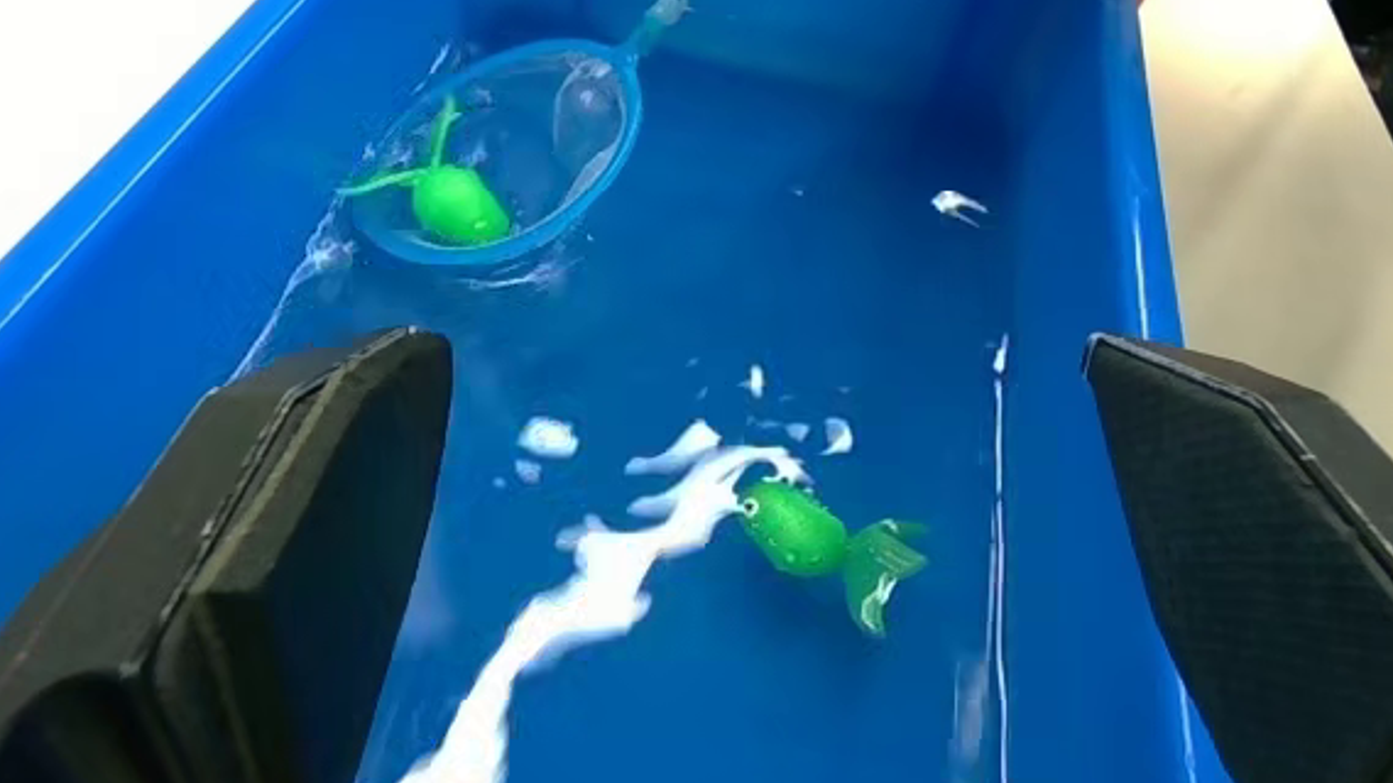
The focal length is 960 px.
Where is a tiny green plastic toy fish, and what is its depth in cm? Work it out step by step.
Location: (796, 529)
Endpoints: (748, 491), (899, 581)
Apparent size = √((899 − 748)² + (581 − 491)²) = 176 px
Actual size ≈ 3.4 cm
Distance from the camera = focal length × actual size / apparent size = 960 × 3.4 / 176 = 18.5 cm
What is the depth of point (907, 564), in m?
0.186
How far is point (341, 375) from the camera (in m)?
0.075
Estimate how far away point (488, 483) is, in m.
0.188
